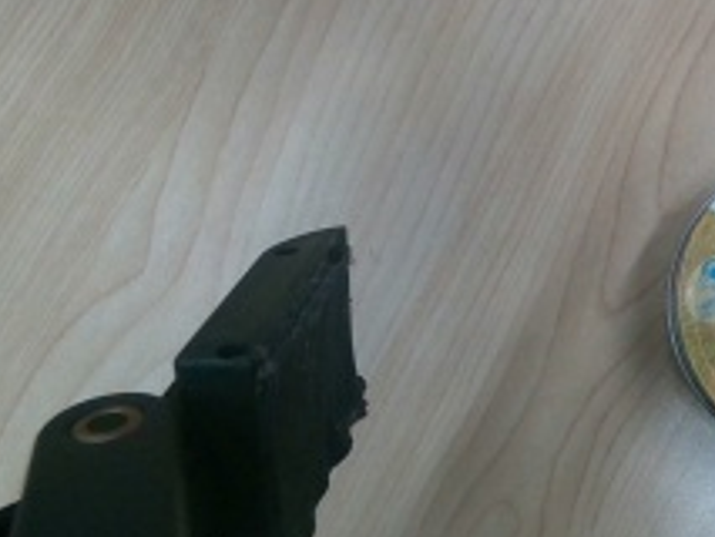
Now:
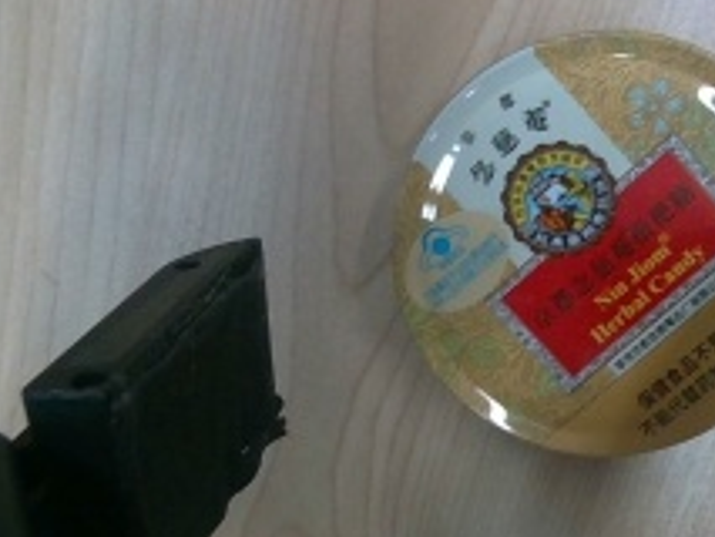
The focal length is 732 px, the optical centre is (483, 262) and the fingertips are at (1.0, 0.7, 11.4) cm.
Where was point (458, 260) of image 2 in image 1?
out of view
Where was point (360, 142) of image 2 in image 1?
[641, 203]
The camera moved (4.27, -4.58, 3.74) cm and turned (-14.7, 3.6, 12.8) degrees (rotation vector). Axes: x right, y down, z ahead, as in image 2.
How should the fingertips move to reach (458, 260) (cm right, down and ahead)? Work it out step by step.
In image 1: out of view, so can't triangulate
Estimated depth ≈ 11.9 cm
Right of the camera = (x - centre x) × depth / focal length = (458 - 483) × 11.9 / 732 = -0.4 cm
Down from the camera = (y - centre y) × depth / focal length = (260 - 262) × 11.9 / 732 = 0.0 cm
From the fingertips = (right, down, depth) - fingertips = (-0.4, 0.0, 11.9) - (1.0, 0.7, 11.4) = (-1.4, -0.7, 0.5) cm
Would closing now pinch that exact spot? maybe
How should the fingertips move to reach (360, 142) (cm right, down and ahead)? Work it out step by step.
In image 1: (641, 203)
Lens distortion: small
With the camera's turn undone = (641, 203) rotated by (14.7, -3.6, -12.8) degrees = (562, -22)
Parallax in x = 562 - 360 = 202 px
Pixels from centre = 562 - 483 = 79 px
Depth = (focal length × move right - pixels from centre × move ahead) / parallax = (732 × 4.27 - 79 × 3.74) / 202 = (3125.64 - 295.46) / 202 = 2830.18 / 202 = 14.0 cm
Right of the camera = (x - centre x) × depth / focal length = (360 - 483) × 14.0 / 732 = -2.4 cm
Down from the camera = (y - centre y) × depth / focal length = (142 - 262) × 14.0 / 732 = -2.3 cm
From the fingertips = (right, down, depth) - fingertips = (-2.4, -2.3, 14.0) - (1.0, 0.7, 11.4) = (-3.4, -3.0, 2.6) cm
Would closing now pinch that exact spot? no
